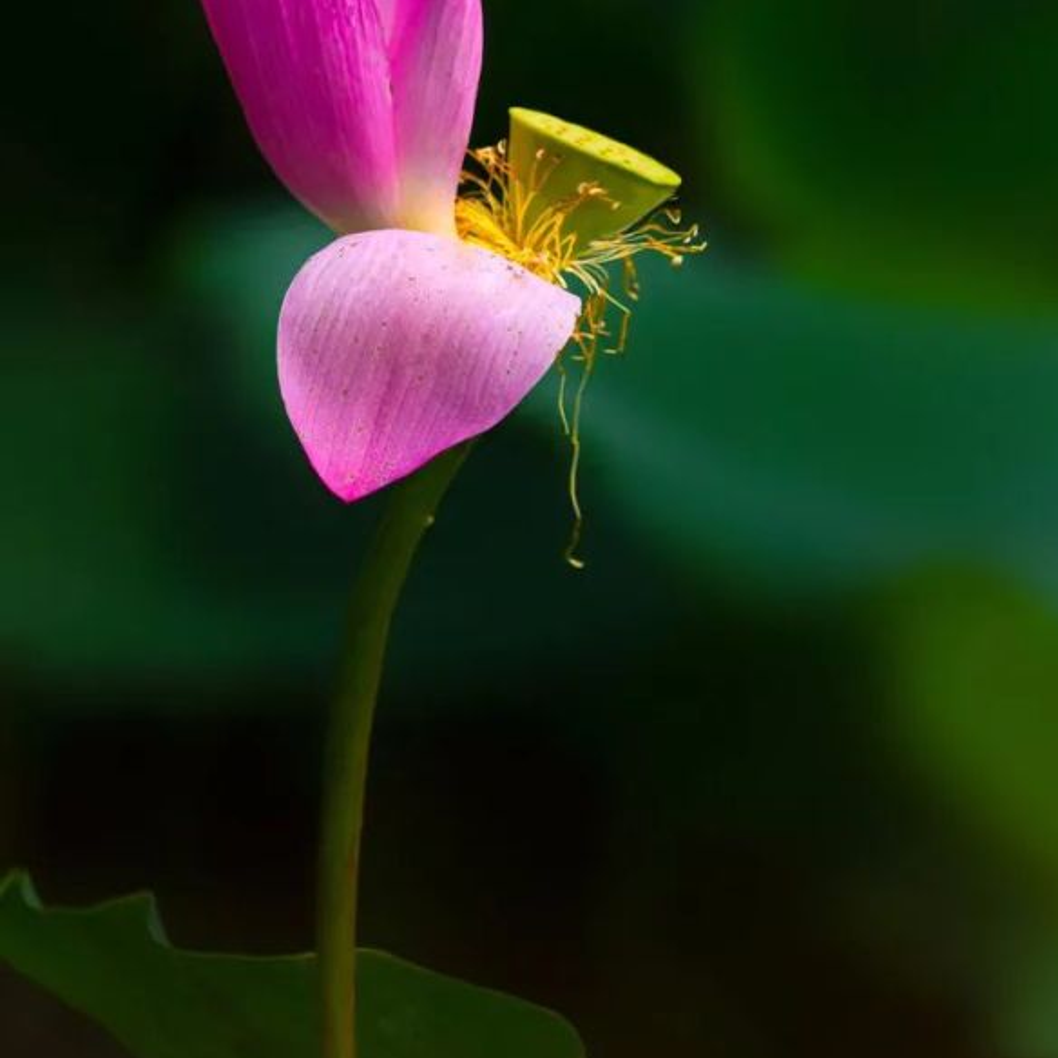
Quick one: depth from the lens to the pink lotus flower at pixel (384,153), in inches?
26.4
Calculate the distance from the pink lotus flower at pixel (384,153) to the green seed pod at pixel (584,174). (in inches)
1.7
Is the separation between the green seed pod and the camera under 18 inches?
No
